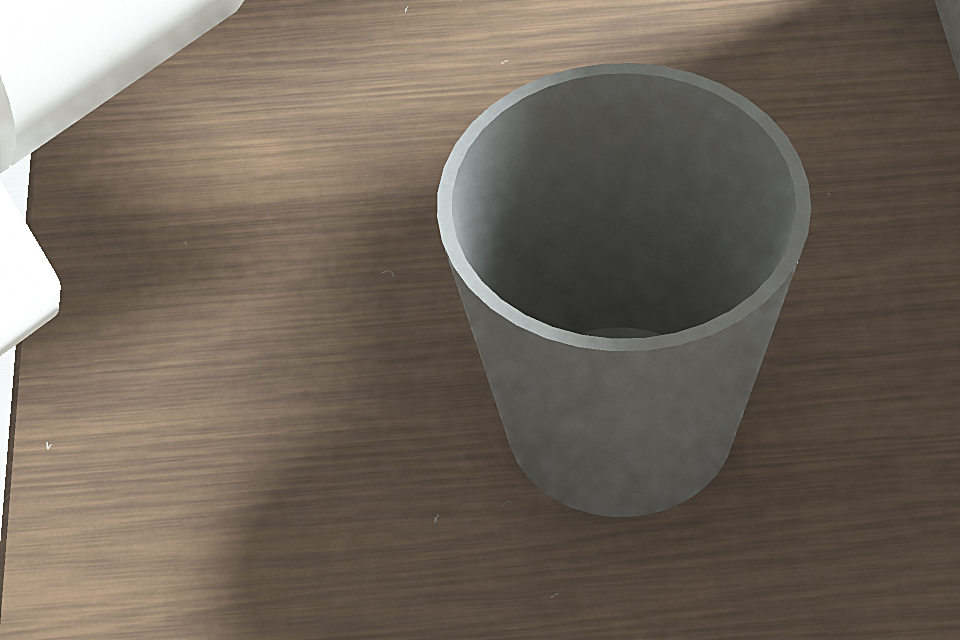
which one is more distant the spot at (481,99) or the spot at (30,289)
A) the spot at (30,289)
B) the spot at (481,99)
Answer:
B
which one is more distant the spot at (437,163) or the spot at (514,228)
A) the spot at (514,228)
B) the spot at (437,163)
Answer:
B
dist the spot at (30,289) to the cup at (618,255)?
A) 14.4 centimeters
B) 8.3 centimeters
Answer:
A
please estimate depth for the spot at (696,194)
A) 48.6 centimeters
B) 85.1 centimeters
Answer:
A
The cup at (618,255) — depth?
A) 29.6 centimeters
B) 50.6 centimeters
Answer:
B
